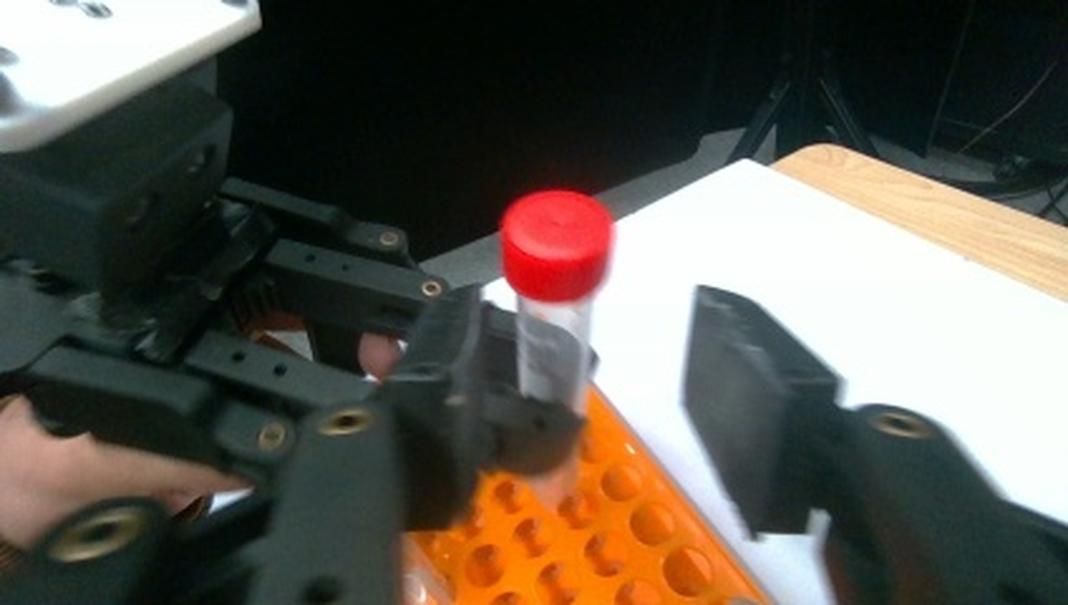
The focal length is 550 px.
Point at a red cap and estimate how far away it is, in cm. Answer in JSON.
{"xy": [557, 220], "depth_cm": 10.4}
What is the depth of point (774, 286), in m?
0.38
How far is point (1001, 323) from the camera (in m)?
0.32
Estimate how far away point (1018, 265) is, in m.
0.37
